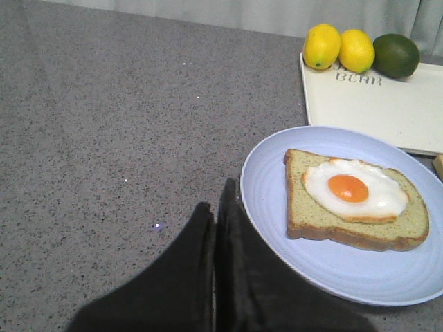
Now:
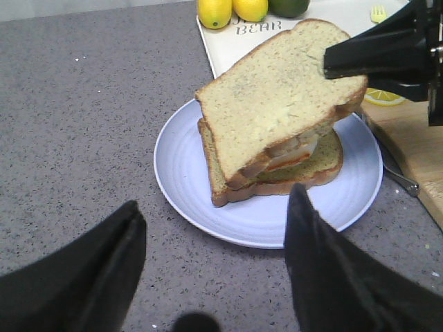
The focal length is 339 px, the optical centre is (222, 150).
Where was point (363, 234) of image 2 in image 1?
[432, 313]
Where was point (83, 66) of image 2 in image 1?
[188, 70]
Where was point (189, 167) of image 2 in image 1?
[268, 191]
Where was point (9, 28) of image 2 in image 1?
[131, 20]
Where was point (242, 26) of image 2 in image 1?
[342, 73]
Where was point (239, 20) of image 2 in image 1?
[340, 66]
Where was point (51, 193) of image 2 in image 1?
[141, 175]
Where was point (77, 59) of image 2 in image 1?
[184, 64]
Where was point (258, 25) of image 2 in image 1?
[358, 76]
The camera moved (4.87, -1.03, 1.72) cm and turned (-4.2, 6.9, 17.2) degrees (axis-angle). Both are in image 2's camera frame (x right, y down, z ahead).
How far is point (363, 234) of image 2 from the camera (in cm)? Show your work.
In image 1: (432, 313)
Lens distortion: small
With the camera's turn undone = (432, 313) rotated by (4.2, -6.9, -17.2) degrees = (406, 217)
Shift in x = 406 − 363 = 43 px
Pixels from centre = 406 − 222 = 184 px
Depth = (focal length × move right − pixels from centre × move ahead) / shift = (339 × 4.87 − 184 × 1.72) / 43 = (1650.93 − 316.48) / 43 = 1334.45 / 43 = 31.0 cm
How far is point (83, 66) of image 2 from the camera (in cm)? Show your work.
In image 1: (188, 70)
Lens distortion: small
With the camera's turn undone = (188, 70) rotated by (4.2, -6.9, -17.2) degrees = (118, 62)
Shift in x = 118 − 83 = 35 px
Pixels from centre = 118 − 222 = -104 px
Depth = (focal length × move right − pixels from centre × move ahead) / shift = (339 × 4.87 − (-104) × 1.72) / 35 = (1650.93 − (-178.88)) / 35 = 1829.81 / 35 = 52.3 cm
